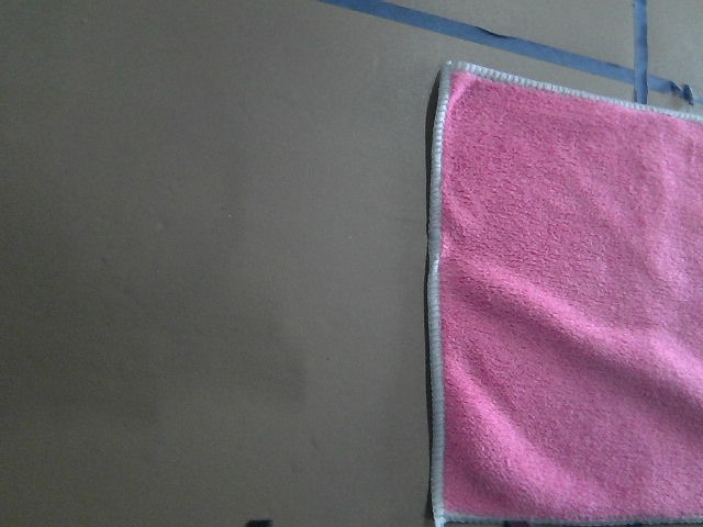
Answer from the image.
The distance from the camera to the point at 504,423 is 25.8cm.
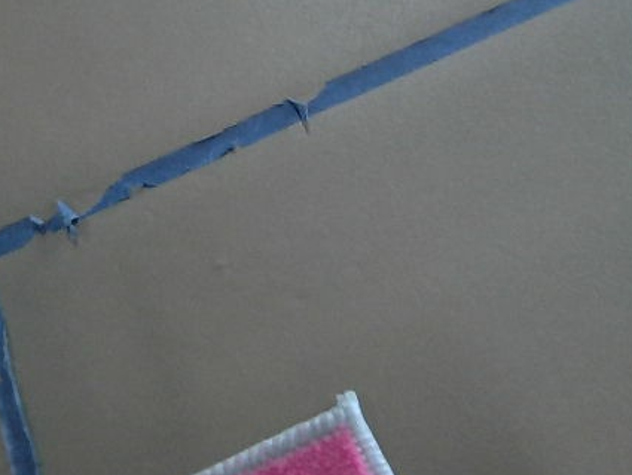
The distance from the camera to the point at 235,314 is 22.4cm.
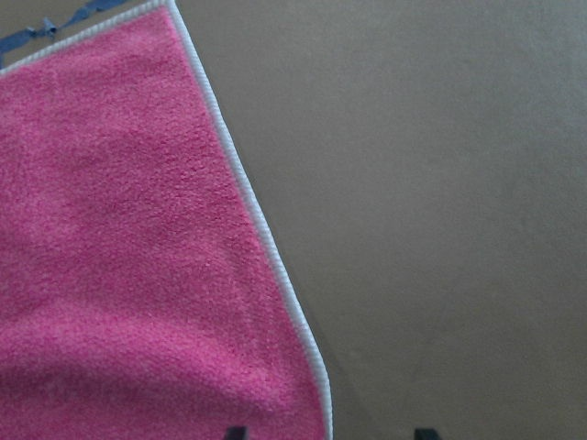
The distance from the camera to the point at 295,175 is 20.2cm.
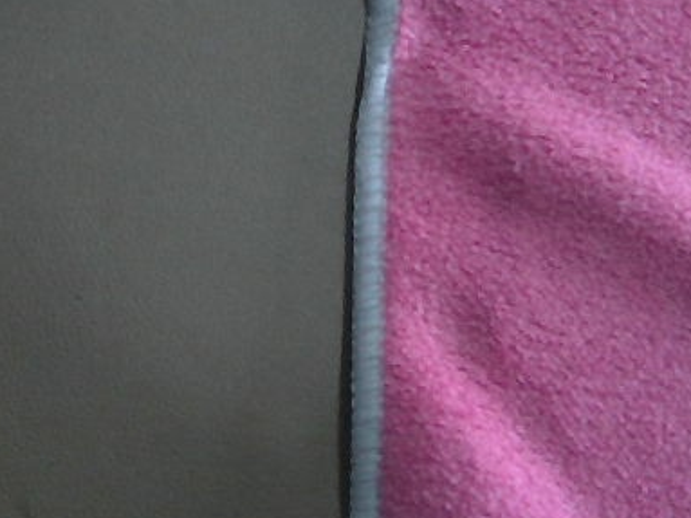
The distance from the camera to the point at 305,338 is 16.3cm.
